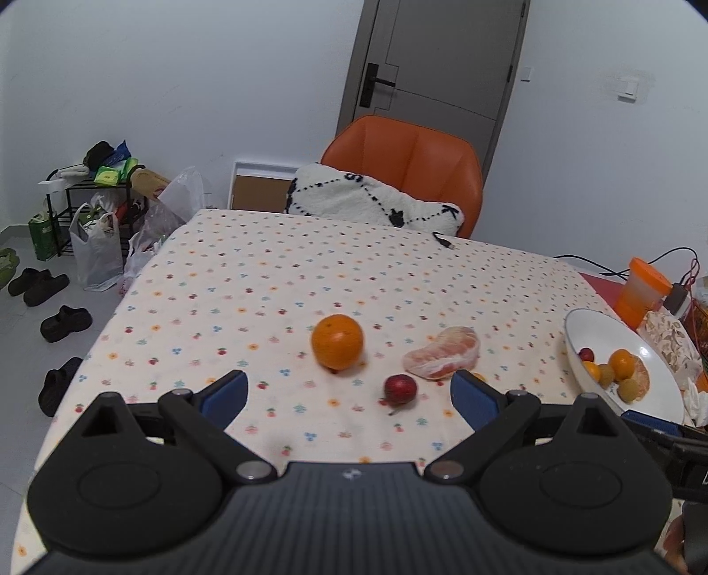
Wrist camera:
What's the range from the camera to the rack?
~129.4 centimeters
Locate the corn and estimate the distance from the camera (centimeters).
can't see any corn
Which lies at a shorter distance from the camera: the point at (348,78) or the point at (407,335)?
the point at (407,335)
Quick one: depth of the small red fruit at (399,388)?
~22.0 centimeters
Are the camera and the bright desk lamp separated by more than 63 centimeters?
not visible
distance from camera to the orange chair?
~90.8 centimeters
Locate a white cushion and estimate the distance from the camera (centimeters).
(372,199), 82.4 centimeters
